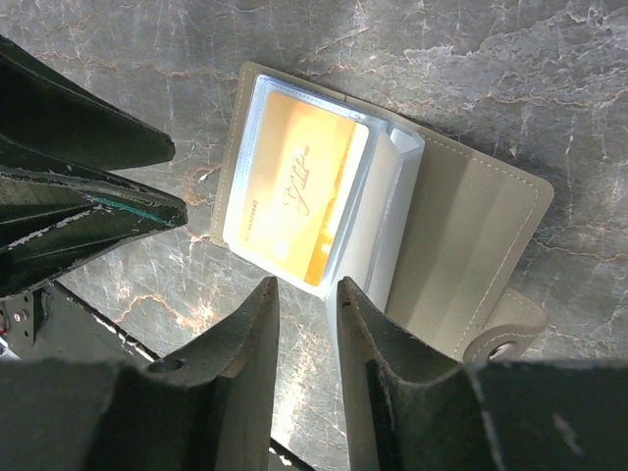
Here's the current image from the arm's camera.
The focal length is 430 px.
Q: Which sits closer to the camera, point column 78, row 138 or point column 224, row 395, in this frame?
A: The nearer one is point column 224, row 395.
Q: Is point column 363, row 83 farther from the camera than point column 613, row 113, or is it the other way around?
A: Probably point column 363, row 83.
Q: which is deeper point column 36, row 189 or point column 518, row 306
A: Point column 518, row 306 is further away.
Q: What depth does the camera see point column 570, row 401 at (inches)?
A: Close to 1.3 inches.
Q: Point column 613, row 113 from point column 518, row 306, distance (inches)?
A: Roughly 3.3 inches.
